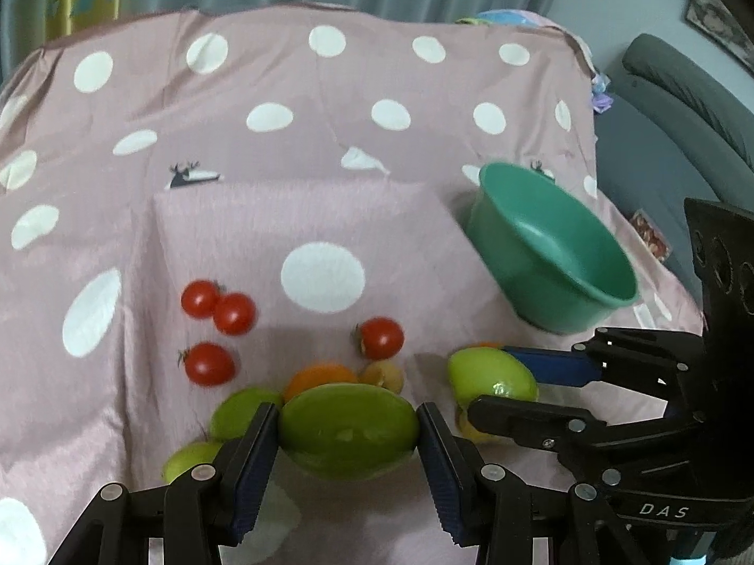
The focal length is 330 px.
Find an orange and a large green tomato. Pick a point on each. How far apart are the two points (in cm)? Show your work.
Orange: pixel (324, 373), depth ≈ 17.0 cm
Large green tomato: pixel (339, 430), depth ≈ 9.9 cm
Difference in the image plane ≈ 1.3 cm
Depth difference = 17.0 - 9.9 = 7.1 cm
Straight-line distance = √(difference in the image plane² + depth difference²) = √(1.3² + 7.1²) = 7.2 cm
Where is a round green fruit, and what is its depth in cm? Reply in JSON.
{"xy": [232, 418], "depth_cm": 15.8}
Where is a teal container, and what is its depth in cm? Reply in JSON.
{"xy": [563, 272], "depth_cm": 20.1}
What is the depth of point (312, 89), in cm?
41.7
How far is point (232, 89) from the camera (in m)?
0.38
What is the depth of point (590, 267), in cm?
31.6
